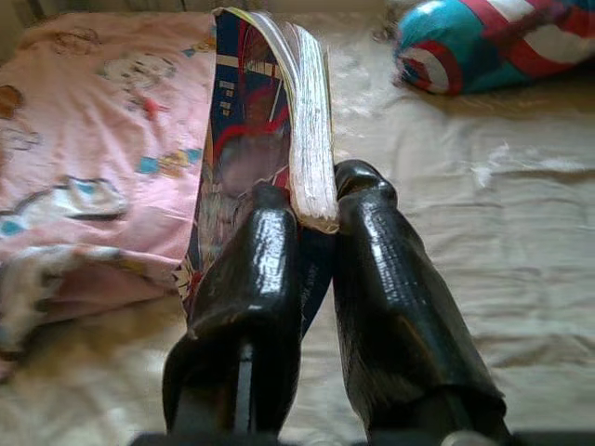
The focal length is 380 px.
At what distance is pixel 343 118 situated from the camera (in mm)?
765

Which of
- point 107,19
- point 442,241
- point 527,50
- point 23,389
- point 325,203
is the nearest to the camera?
point 325,203

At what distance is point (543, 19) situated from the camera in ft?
2.365

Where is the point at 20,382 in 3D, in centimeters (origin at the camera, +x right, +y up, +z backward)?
(-28.8, -17.0, -39.0)

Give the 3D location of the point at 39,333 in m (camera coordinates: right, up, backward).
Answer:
(-0.295, -0.129, -0.427)

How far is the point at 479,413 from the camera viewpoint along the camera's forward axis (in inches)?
2.54

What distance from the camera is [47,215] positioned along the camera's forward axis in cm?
53.1

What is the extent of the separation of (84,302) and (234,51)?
383 mm

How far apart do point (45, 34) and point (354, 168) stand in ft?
3.905

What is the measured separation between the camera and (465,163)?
0.666m

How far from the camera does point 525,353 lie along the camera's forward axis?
42.0 cm

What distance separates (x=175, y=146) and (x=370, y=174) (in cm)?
62.7

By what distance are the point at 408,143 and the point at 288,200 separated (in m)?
0.681

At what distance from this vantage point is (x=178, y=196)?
560 mm

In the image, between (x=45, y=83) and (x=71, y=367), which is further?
(x=45, y=83)

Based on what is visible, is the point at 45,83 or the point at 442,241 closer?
the point at 442,241

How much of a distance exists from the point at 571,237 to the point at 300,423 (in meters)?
0.477

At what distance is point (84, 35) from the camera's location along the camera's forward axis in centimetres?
95.6

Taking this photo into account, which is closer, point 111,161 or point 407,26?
point 111,161

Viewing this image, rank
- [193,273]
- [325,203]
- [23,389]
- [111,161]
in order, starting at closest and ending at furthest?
[325,203] → [193,273] → [23,389] → [111,161]

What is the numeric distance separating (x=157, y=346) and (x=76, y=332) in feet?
0.321

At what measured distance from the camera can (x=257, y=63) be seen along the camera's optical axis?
5.62 inches

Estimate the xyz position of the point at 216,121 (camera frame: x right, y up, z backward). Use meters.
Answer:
(-0.040, 0.051, -0.188)
